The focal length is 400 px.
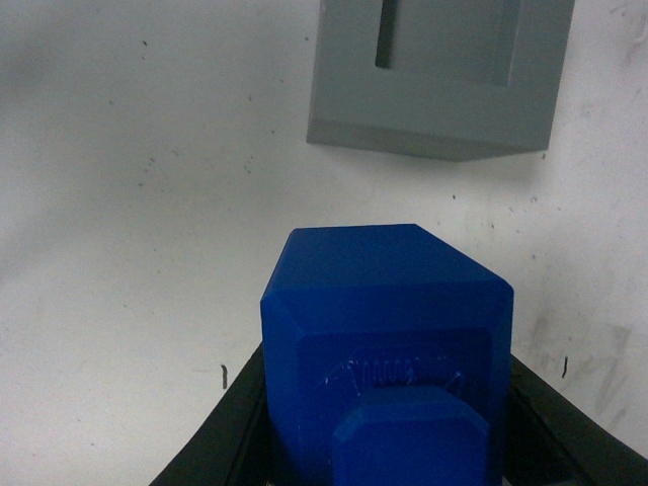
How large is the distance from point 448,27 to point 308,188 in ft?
0.343

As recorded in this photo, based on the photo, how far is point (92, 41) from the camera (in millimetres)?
203

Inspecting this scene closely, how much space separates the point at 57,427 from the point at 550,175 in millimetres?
326

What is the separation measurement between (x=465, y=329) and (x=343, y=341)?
0.021 meters

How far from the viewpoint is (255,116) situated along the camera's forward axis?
0.711ft

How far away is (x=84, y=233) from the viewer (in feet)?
0.709

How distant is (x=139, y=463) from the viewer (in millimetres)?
239

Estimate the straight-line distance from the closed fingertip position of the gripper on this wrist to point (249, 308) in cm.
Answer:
14.3

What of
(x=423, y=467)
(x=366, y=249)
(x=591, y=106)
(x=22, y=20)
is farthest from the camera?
(x=591, y=106)

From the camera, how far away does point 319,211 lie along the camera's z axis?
230 mm

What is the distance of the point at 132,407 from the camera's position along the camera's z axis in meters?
0.233

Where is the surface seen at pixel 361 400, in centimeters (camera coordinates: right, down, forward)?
(0.6, 2.4, 6.2)

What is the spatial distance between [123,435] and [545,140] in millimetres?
268

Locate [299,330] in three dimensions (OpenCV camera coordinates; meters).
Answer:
(-0.004, 0.014, 0.068)

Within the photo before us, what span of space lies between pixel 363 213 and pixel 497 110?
9.7 centimetres

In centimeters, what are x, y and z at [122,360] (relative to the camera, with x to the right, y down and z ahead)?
(-11.6, 6.5, 22.9)

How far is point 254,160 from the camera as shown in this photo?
22.0 cm

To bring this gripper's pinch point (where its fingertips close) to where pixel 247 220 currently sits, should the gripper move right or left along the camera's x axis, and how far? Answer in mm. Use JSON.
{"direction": "left", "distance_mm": 51}

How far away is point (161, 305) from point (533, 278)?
0.223 meters

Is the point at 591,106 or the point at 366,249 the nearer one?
the point at 366,249

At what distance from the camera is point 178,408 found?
0.237m

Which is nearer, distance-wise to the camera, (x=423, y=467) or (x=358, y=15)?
(x=423, y=467)

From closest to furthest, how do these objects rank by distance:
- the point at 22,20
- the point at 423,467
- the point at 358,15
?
the point at 423,467
the point at 358,15
the point at 22,20

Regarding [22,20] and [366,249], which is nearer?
[366,249]

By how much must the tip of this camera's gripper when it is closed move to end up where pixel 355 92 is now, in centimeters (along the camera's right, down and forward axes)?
(0.4, -8.0, 4.7)

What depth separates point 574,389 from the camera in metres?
0.264

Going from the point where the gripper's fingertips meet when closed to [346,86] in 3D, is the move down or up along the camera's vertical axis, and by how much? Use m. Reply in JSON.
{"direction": "up", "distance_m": 0.082}
